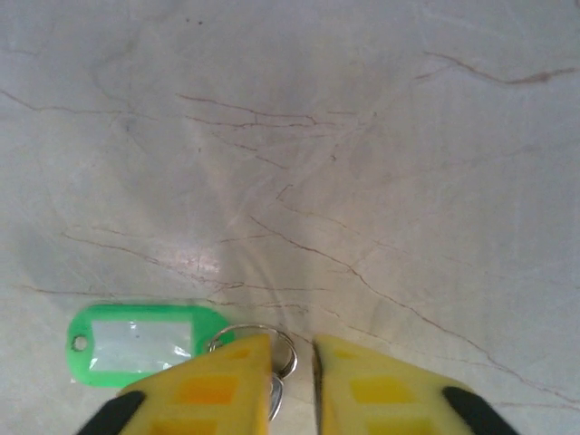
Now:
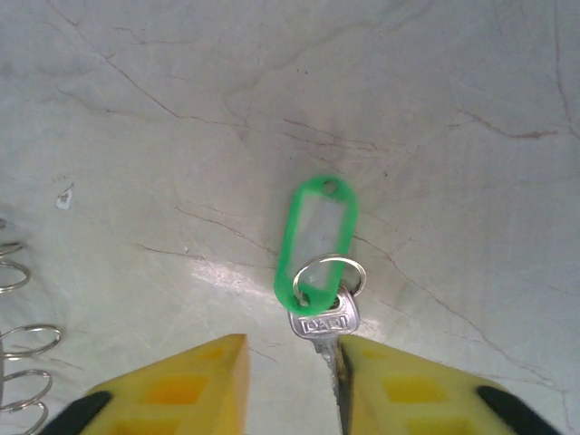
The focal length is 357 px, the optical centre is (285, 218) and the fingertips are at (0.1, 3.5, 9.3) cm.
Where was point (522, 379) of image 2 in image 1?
[542, 403]
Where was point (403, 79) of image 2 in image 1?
[343, 14]
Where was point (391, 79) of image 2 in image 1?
[325, 16]
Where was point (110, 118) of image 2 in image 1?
out of view
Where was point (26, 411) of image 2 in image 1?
out of view
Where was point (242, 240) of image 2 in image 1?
[156, 267]
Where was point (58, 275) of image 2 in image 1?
out of view
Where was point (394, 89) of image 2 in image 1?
[331, 31]
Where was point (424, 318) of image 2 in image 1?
[408, 343]
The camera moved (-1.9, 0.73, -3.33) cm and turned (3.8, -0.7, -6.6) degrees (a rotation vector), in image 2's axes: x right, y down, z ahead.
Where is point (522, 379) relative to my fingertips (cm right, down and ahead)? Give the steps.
Match in image 1: (542, 403)
Lens distortion: small
With the camera's turn undone = (542, 403) rotated by (-3.8, 0.7, 6.6) degrees = (534, 466)
Disparity in y = 466 − 379 = 87 px
Pixels from centre = 466 − 218 = 248 px
Depth = (focal length × move down − pixels from centre × move ahead) ÷ disparity = (357 × 0.73 − 248 × (-3.33)) ÷ 87 = (260.61 − (-825.84)) ÷ 87 = 1086.45 ÷ 87 = 12.5 cm
Right of the camera = (x − centre x) × depth ÷ focal length = (522 − 285) × 12.5 ÷ 357 = 8.3 cm
Down from the camera = (y − centre y) × depth ÷ focal length = (379 − 218) × 12.5 ÷ 357 = 5.6 cm
Offset = (right, down, depth) − fingertips = (8.3, 5.6, 12.5) − (0.1, 3.5, 9.3) = (8.2, 2.1, 3.2) cm
Is that point where the fingertips would close? no
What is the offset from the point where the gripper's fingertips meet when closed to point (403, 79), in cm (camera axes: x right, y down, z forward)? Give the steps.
Match in image 1: (343, 14)
Lens distortion: small
With the camera's turn undone = (343, 14) rotated by (-3.8, 0.7, 6.6) degrees = (366, 52)
Disparity in x = 366 − 403 = -37 px
Pixels from centre = 366 − 285 = 81 px
Depth = (focal length × move right − pixels from centre × move ahead) ÷ disparity = (357 × (-1.9) − 81 × (-3.33)) ÷ (-37) = (-678.3 − (-269.73)) ÷ (-37) = -408.57 ÷ (-37) = 11.0 cm
Right of the camera = (x − centre x) × depth ÷ focal length = (403 − 285) × 11.0 ÷ 357 = 3.6 cm
Down from the camera = (y − centre y) × depth ÷ focal length = (79 − 218) × 11.0 ÷ 357 = -4.3 cm
Offset = (right, down, depth) − fingertips = (3.6, -4.3, 11.0) − (0.1, 3.5, 9.3) = (3.5, -7.8, 1.7) cm
Is that point where the fingertips would close? no
